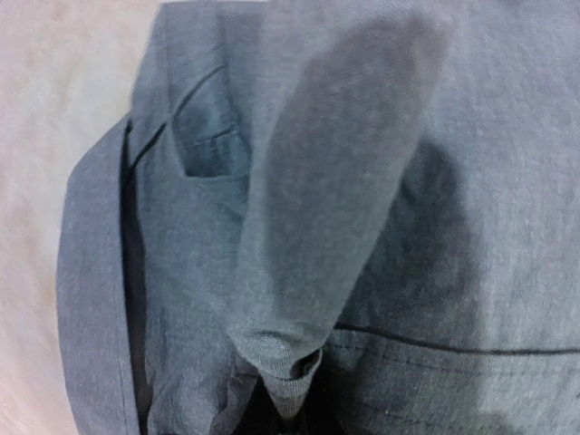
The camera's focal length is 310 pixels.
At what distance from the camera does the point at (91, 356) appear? 0.10 meters
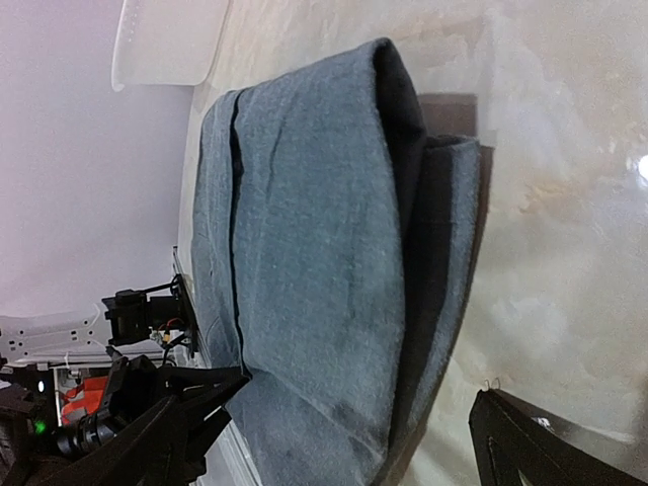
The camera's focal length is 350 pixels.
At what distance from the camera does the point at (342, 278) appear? 0.11 meters
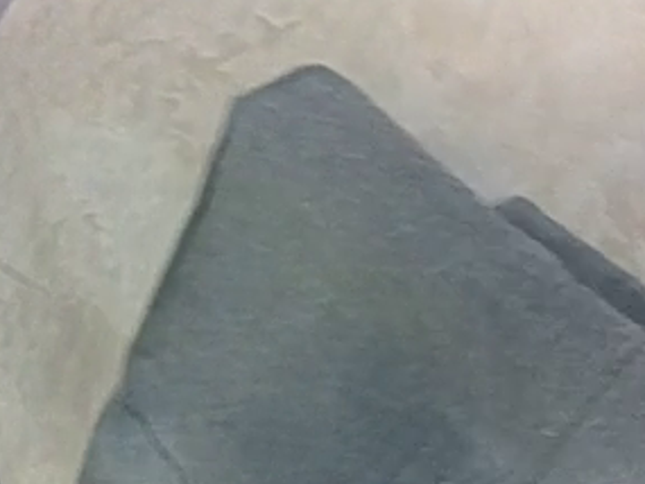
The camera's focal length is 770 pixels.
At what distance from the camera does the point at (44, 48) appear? 0.46 meters
